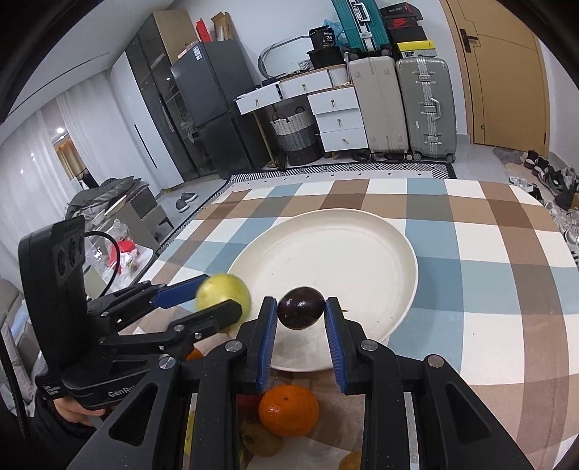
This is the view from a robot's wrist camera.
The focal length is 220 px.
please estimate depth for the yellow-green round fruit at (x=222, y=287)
Approximately 15.6 centimetres.
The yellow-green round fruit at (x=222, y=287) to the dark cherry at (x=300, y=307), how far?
approx 7.1 centimetres
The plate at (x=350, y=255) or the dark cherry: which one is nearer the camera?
The dark cherry is nearer.
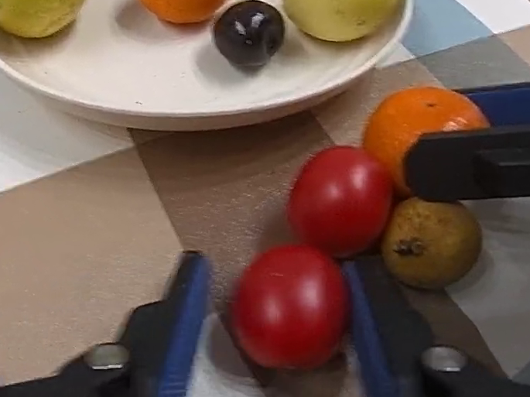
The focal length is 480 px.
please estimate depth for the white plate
Approximately 17.8 centimetres.
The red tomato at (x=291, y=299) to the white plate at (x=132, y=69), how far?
approx 11.5 centimetres
